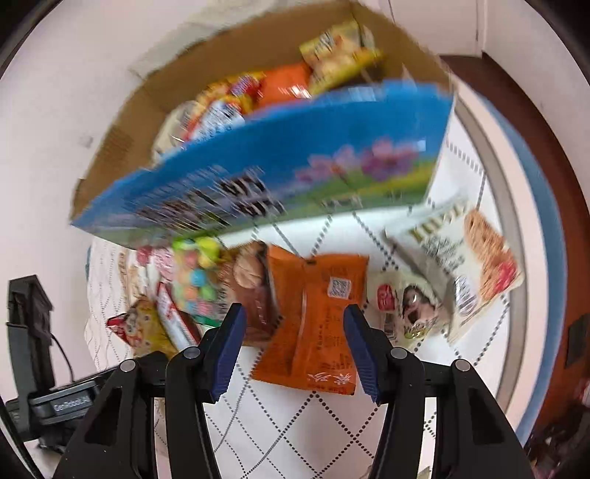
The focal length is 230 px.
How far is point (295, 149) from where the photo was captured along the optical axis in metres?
0.10

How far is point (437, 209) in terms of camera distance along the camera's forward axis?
0.444 ft

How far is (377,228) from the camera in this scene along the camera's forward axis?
15.5cm

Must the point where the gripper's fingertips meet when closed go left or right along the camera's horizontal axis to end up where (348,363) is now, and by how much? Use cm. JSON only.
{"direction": "right", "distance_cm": 3.4}

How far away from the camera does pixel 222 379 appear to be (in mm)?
69

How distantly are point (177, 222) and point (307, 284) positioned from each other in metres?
0.12

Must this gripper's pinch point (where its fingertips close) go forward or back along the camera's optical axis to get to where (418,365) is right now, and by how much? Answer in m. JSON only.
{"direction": "back", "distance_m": 0.068}

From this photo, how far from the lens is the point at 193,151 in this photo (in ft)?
0.29

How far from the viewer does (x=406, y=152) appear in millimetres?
94

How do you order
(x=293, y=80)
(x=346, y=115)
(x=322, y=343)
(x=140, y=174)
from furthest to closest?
(x=293, y=80)
(x=322, y=343)
(x=140, y=174)
(x=346, y=115)

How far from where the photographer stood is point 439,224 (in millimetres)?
129

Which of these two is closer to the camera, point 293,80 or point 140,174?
point 140,174

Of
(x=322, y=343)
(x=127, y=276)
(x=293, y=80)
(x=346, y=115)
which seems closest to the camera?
(x=346, y=115)

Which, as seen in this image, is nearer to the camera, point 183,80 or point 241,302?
point 241,302

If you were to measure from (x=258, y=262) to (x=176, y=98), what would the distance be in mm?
297

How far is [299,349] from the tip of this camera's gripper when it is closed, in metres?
0.04

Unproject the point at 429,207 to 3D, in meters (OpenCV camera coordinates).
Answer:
(0.095, -0.029, 0.140)

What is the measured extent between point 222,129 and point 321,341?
135 mm

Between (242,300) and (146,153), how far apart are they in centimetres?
24.8

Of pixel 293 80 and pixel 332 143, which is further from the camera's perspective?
pixel 293 80

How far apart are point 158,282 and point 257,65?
305 millimetres

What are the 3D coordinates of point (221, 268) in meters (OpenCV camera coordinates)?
(-0.063, 0.017, 0.189)

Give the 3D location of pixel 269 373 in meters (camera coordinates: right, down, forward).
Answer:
(-0.018, 0.089, 0.144)

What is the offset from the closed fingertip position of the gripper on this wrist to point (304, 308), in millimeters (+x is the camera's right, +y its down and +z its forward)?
(6, 4, 21)

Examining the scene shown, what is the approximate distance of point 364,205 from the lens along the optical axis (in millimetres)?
155

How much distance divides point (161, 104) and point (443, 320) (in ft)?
1.42

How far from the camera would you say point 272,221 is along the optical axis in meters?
0.18
